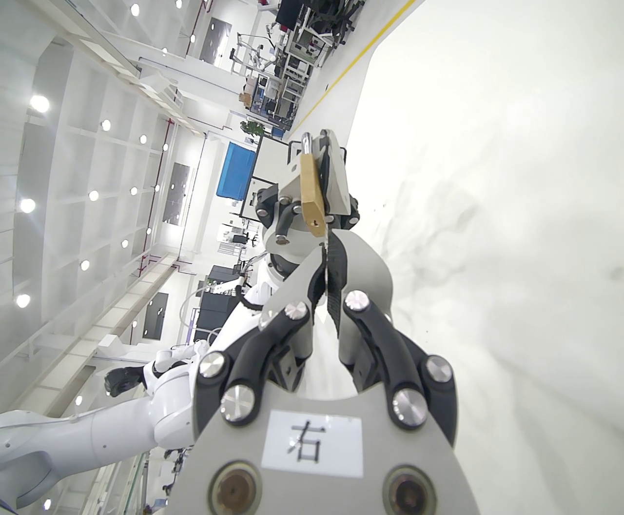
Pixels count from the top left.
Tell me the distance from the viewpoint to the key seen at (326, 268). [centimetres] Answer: 11.5 centimetres
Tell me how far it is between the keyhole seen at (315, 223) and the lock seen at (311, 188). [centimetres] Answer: 2.3 centimetres
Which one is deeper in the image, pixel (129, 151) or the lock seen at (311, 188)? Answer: pixel (129, 151)
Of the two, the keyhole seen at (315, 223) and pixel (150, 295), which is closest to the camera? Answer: the keyhole seen at (315, 223)
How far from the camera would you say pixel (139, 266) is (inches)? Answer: 202.5 inches
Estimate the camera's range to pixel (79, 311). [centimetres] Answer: 372.6 centimetres
